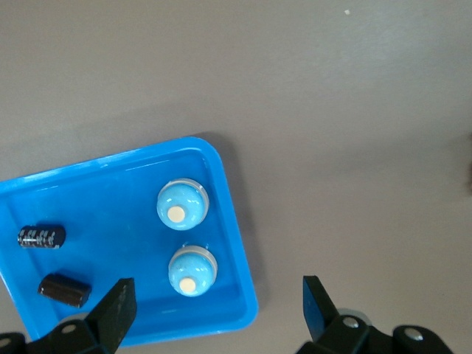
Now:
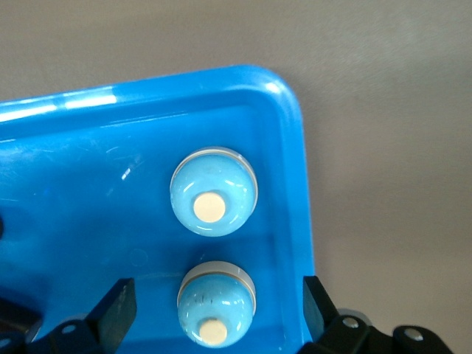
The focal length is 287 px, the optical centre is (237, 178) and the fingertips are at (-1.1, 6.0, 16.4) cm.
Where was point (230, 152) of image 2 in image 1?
[189, 181]
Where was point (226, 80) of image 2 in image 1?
[178, 145]
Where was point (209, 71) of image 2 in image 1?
[168, 141]
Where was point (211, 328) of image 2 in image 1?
[186, 282]
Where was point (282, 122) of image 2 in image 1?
[211, 165]
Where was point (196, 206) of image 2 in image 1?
[169, 214]
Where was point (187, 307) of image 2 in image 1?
[173, 272]
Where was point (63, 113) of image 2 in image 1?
[96, 169]
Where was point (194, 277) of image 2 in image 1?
[177, 256]
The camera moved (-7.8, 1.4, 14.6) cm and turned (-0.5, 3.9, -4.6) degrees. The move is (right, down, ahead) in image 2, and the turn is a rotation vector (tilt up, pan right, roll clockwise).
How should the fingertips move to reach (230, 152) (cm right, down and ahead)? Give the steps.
In image 1: (189, 181)
Lens distortion: small
With the camera's turn undone = (189, 181) rotated by (0.5, -3.9, 4.6) degrees = (169, 174)
Shift in x = 169 - 230 = -61 px
Pixels from centre = 169 - 237 = -68 px
Depth = (focal length * move right - pixels from centre * move ahead) / shift = (287 * (-7.8) - (-68) * 14.6) / (-61) = (-2238.6 - (-992.8)) / (-61) = -1245.8 / (-61) = 20.4 cm
Right of the camera = (x - centre x) * depth / focal length = (230 - 237) * 20.4 / 287 = -0.5 cm
Down from the camera = (y - centre y) * depth / focal length = (152 - 178) * 20.4 / 287 = -1.8 cm
From the fingertips = (right, down, depth) - fingertips = (-0.5, -1.8, 20.4) - (-1.1, 6.0, 16.4) = (0.6, -7.8, 4.0) cm
Between the fingers? no
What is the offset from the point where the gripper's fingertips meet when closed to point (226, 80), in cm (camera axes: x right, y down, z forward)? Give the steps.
In image 1: (178, 145)
Lens distortion: small
With the camera's turn undone = (178, 145) rotated by (0.5, -3.9, 4.6) degrees = (160, 136)
Shift in x = 160 - 226 = -66 px
Pixels from centre = 160 - 237 = -77 px
Depth = (focal length * move right - pixels from centre * move ahead) / shift = (287 * (-7.8) - (-77) * 14.6) / (-66) = (-2238.6 - (-1124.2)) / (-66) = -1114.4 / (-66) = 16.9 cm
Right of the camera = (x - centre x) * depth / focal length = (226 - 237) * 16.9 / 287 = -0.6 cm
Down from the camera = (y - centre y) * depth / focal length = (80 - 178) * 16.9 / 287 = -5.8 cm
From the fingertips = (right, down, depth) - fingertips = (-0.6, -5.8, 16.9) - (-1.1, 6.0, 16.4) = (0.5, -11.8, 0.5) cm
Between the fingers? no
